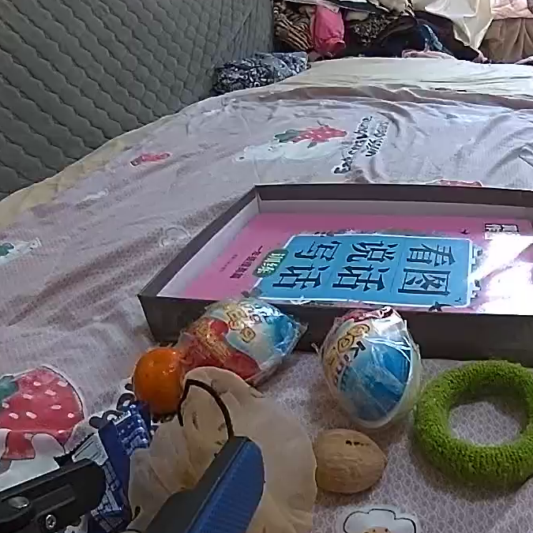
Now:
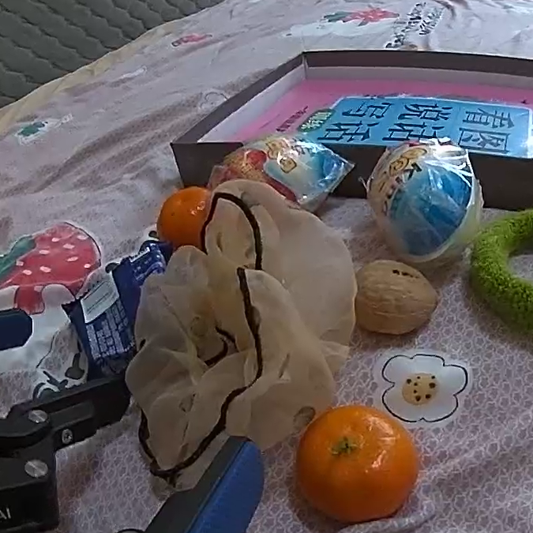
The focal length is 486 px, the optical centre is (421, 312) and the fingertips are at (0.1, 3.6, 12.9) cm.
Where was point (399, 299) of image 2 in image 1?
[352, 468]
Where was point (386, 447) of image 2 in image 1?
out of view
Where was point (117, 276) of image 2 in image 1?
[103, 436]
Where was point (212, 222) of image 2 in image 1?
[187, 401]
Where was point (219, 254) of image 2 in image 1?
[195, 429]
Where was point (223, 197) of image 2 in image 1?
[195, 384]
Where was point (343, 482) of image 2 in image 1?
out of view
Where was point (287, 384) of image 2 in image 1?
out of view
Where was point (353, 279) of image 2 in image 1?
[312, 456]
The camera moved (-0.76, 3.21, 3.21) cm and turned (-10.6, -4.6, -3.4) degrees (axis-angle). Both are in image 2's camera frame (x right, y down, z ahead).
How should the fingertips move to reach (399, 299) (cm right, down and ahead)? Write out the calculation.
Same point in image 1: (352, 468)
Lens distortion: too large to triangulate
Depth by eye ≈ 18.0 cm
Right of the camera = (x − centre x) × depth / focal length = (399 − 421) × 18.0 / 486 = -0.8 cm
Down from the camera = (y − centre y) × depth / focal length = (299 − 312) × 18.0 / 486 = -0.5 cm
From the fingertips = (right, down, depth) − fingertips = (-0.8, -0.5, 18.0) − (0.1, 3.6, 12.9) = (-0.9, -4.1, 5.1) cm
Would closing now pinch that exact spot? no
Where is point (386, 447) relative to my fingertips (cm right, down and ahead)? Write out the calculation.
Same point in image 1: out of view, so can't triangulate
Depth by eye ≈ 14.0 cm
Right of the camera = (x − centre x) × depth / focal length = (386 − 421) × 14.0 / 486 = -1.0 cm
Down from the camera = (y − centre y) × depth / focal length = (447 − 312) × 14.0 / 486 = 3.9 cm
From the fingertips = (right, down, depth) − fingertips = (-1.0, 3.9, 14.0) − (0.1, 3.6, 12.9) = (-1.1, 0.3, 1.1) cm
Would closing now pinch that exact spot? maybe
